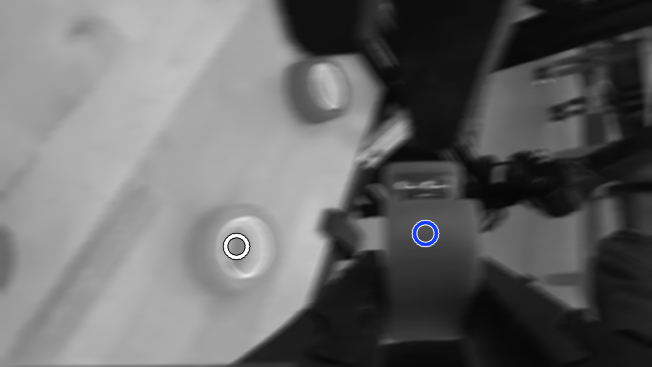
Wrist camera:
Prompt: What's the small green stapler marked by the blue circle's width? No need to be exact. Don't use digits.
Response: two centimetres

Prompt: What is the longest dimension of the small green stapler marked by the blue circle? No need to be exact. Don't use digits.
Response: four centimetres

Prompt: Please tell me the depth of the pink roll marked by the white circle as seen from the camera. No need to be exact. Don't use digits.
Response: thirty-four centimetres

